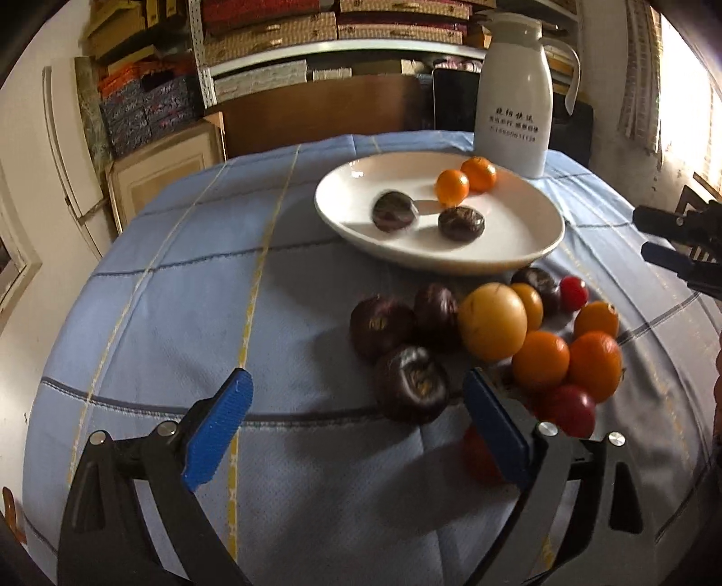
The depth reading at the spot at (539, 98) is 10.9 inches.
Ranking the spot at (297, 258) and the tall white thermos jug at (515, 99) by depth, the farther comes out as the tall white thermos jug at (515, 99).
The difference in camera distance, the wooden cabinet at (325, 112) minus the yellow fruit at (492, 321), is 31.7 inches.
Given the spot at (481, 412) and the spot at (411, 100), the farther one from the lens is the spot at (411, 100).
